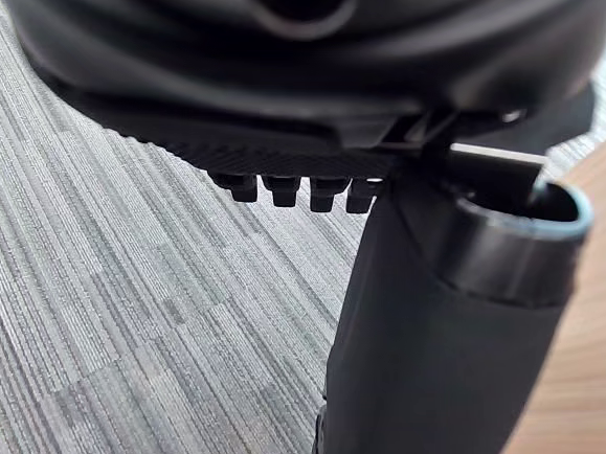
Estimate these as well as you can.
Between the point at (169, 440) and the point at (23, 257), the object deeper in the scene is the point at (23, 257).
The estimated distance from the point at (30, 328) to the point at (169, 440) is 9.7 inches.
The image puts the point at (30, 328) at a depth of 16.9 inches.
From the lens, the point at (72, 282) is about 18.7 inches away.
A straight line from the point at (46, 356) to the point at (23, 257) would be 6.4 inches long.
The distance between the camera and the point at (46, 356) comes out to 16.4 inches.
